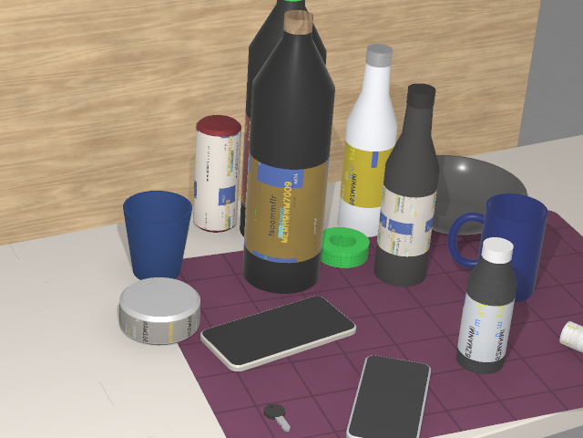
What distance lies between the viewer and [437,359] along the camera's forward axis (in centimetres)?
137.2

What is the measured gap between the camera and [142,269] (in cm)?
146.1

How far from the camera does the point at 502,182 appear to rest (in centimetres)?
166.9

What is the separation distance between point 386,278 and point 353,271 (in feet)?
0.141

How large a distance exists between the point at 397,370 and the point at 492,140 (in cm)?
89.0

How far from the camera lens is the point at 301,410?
4.207 feet

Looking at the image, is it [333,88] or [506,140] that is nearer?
[333,88]

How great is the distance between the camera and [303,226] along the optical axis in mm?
1430

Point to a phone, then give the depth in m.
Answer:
[277, 333], 1.382 m

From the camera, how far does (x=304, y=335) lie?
1.382m

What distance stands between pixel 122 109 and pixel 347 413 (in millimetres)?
677

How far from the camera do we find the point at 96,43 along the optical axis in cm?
172.9

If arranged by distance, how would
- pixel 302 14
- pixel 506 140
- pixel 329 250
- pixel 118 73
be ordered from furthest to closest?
pixel 506 140 > pixel 118 73 > pixel 329 250 > pixel 302 14

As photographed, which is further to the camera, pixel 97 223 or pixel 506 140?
pixel 506 140

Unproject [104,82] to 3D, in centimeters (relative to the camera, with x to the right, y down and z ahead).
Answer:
(-25.1, -18.2, 176.1)

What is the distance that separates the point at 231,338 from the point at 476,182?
18.56 inches

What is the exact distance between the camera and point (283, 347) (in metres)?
1.360

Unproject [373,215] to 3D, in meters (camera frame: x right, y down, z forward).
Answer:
(0.099, -0.004, 1.578)
